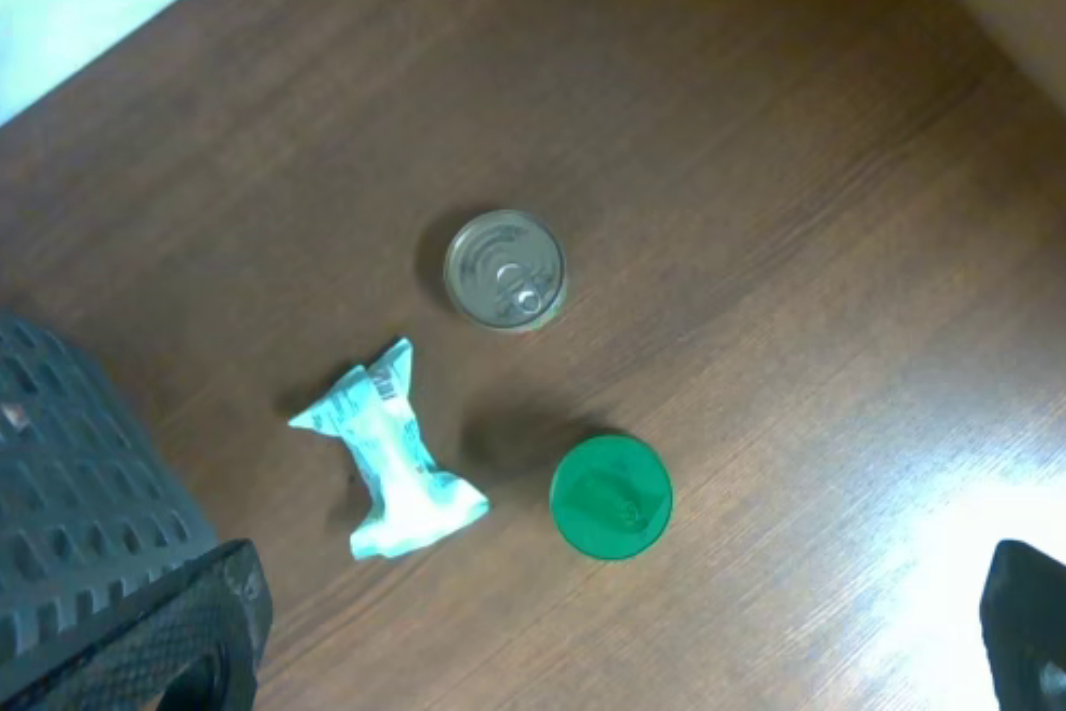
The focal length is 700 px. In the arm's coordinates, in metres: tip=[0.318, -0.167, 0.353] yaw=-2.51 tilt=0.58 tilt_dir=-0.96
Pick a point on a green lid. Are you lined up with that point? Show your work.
Green lid: pixel (615, 491)
Going straight down, the gripper lands at: (623, 468)
Offset right in the image: about -0.005 m
Offset up in the image: about -0.012 m
Image right, in the arm's axes = (cos(yaw), sin(yaw)) = (cos(-2.51), sin(-2.51)) = (-0.807, -0.590)
Image up, in the arm's axes = (-sin(yaw), cos(yaw)) = (0.590, -0.807)
Move = offset right * image right + offset up * image up = -0.005 * (-0.807, -0.590) + (-0.012) * (0.590, -0.807) = (-0.003, 0.013) m
New position = tip + move = (0.318, -0.167) + (-0.003, 0.013) = (0.315, -0.154) m
Distance to move = sqrt((-0.003)^2 + 0.013^2) = 0.013 m
Lined up (within 0.02 m)? 0.013 < 0.02, so yes
